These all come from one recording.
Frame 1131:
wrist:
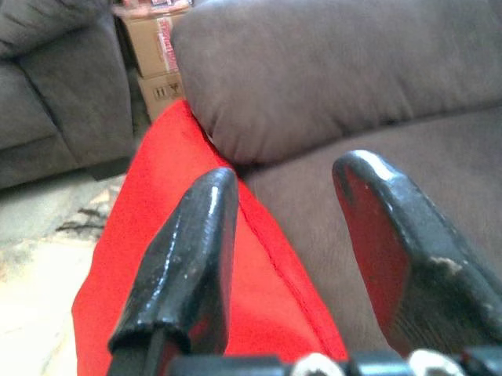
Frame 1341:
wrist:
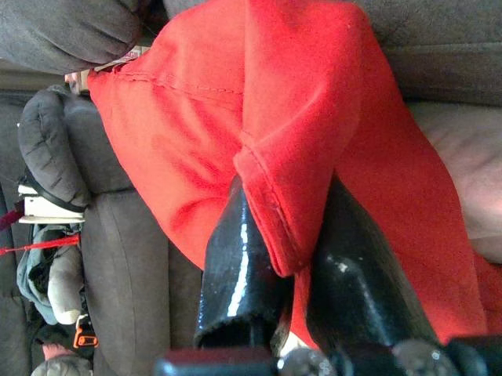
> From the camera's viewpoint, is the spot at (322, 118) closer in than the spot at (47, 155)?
Yep.
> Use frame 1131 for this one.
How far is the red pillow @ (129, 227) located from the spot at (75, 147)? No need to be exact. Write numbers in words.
Sixty-seven centimetres.
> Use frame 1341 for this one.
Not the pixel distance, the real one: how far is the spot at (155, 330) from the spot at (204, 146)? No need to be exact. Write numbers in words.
One hundred four centimetres.
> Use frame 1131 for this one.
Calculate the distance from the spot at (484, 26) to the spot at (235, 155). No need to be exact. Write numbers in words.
Thirty-nine centimetres.
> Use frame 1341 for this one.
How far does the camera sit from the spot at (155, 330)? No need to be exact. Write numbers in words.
One hundred centimetres.
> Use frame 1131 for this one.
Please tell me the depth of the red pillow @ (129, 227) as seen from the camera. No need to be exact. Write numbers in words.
Thirty-six centimetres.
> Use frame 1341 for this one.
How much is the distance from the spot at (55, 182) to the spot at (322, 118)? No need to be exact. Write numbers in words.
Eighty-eight centimetres.
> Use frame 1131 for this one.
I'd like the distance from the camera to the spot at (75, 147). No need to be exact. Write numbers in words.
Ninety centimetres.
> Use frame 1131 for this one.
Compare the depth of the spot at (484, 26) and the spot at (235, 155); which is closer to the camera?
The spot at (235, 155).
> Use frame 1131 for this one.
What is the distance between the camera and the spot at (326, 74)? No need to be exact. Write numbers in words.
Thirty-six centimetres.
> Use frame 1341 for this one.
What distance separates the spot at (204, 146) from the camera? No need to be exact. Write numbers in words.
Twelve centimetres.
